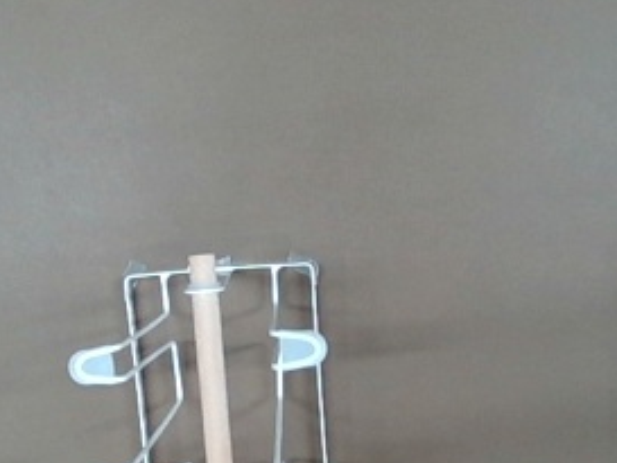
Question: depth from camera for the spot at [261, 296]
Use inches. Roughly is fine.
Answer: ~24 inches

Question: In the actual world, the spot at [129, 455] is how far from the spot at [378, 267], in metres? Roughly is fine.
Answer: ~0.22 metres

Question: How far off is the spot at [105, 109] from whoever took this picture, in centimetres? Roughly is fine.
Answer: ~61 centimetres

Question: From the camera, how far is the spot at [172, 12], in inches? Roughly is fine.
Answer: ~24 inches

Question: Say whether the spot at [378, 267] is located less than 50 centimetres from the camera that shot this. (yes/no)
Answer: no

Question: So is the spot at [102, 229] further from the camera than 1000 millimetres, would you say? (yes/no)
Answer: no

